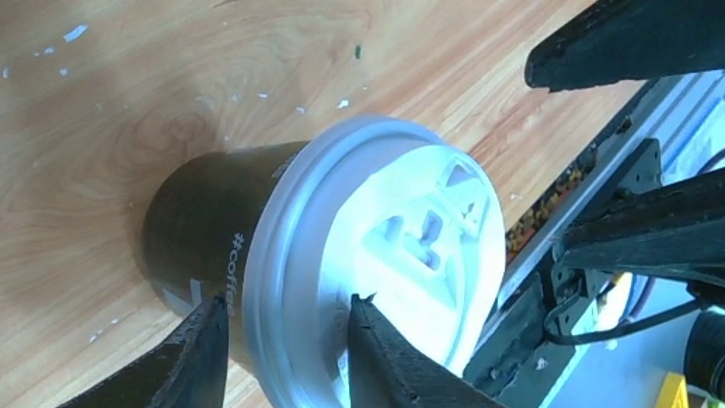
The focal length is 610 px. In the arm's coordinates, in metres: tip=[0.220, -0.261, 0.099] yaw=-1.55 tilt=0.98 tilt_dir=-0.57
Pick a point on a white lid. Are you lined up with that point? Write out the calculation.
White lid: at (379, 226)
Spot straight below the gripper: (287, 309)
Gap right in the picture ~ 0.020 m
Gap up in the picture ~ 0.021 m
Picture right, in the arm's axes = (cos(yaw), sin(yaw)) = (cos(-1.55), sin(-1.55)) = (0.021, -1.000)
Picture up, in the arm's axes = (-sin(yaw), cos(yaw)) = (1.000, 0.021)
Move = gap right * picture right + gap up * picture up = 0.020 * (0.021, -1.000) + 0.021 * (1.000, 0.021) = (0.021, -0.020) m
New position = tip + move = (0.220, -0.261) + (0.021, -0.020) = (0.241, -0.281) m
Distance to move = sqrt(0.021**2 + (-0.020)**2) = 0.029 m
Lined up (within 0.02 m)? 0.029 >= 0.02, so no
